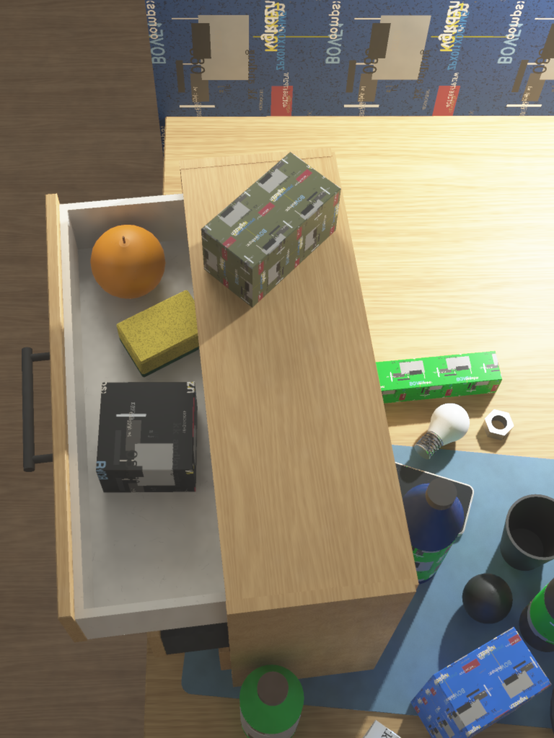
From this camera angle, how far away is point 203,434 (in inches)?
41.03

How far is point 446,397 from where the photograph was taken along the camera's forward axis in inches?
52.30

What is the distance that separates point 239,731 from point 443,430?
0.43m

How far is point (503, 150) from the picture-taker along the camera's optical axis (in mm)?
1519

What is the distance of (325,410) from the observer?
0.94 metres

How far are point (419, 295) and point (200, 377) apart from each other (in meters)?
0.44

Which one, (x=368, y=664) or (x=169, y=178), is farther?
(x=169, y=178)

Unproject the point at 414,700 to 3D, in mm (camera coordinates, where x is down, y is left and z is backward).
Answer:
(366, -152, -1126)

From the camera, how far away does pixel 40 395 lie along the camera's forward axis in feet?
7.65

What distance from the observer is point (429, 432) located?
1267 mm

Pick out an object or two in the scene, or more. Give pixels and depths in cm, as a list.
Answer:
- bulb (443, 429): 125.9 cm
- box (438, 376): 129.8 cm

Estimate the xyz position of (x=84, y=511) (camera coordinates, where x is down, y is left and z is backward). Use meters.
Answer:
(0.134, 0.181, -0.955)

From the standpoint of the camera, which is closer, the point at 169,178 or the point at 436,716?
the point at 436,716

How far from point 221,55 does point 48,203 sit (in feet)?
1.57

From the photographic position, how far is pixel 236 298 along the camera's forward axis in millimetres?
995

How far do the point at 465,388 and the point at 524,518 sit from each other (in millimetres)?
187

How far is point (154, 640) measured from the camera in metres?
0.98

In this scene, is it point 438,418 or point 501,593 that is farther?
point 438,418
